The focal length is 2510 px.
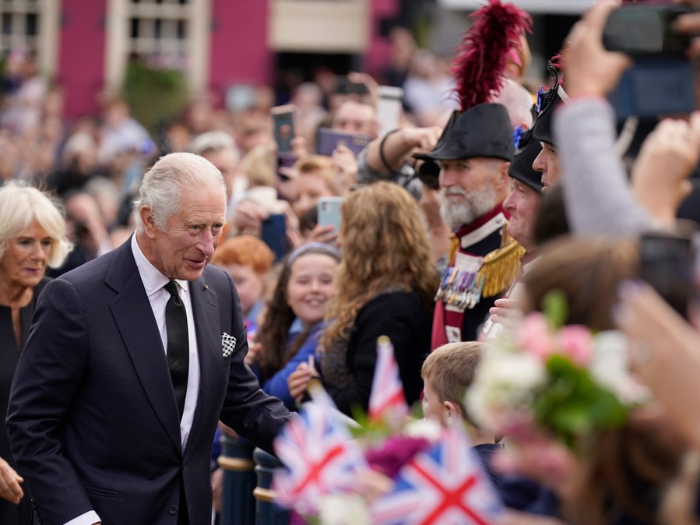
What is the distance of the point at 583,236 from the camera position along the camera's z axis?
4.78 meters

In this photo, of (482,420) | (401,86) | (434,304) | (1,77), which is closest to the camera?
(482,420)

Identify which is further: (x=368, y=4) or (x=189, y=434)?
(x=368, y=4)

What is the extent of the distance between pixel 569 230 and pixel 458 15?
149 ft

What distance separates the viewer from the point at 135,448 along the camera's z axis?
8754 millimetres

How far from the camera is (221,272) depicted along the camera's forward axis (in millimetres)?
9987

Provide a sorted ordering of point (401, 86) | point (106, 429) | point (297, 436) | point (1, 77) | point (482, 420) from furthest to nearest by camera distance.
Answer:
point (1, 77), point (401, 86), point (106, 429), point (297, 436), point (482, 420)

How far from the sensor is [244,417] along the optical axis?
971cm

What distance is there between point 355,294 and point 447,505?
651 centimetres

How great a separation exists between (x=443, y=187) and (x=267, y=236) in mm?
4550

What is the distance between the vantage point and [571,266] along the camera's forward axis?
4619 mm

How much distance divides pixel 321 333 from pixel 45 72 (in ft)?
132

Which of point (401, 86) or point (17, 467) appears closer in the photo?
point (17, 467)

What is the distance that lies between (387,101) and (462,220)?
3.84 metres

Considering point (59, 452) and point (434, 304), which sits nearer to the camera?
point (59, 452)

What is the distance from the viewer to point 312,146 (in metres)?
19.3

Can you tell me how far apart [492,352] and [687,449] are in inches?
16.4

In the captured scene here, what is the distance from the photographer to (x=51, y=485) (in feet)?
28.0

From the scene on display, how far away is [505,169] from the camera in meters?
11.2

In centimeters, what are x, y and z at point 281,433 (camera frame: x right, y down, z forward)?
(-26, 65, 947)

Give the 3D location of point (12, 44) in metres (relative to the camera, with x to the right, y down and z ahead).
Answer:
(-7.05, -4.54, 52.32)

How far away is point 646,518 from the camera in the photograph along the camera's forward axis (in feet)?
15.2

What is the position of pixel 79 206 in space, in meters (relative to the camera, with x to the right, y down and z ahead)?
(-2.16, -0.45, 19.96)
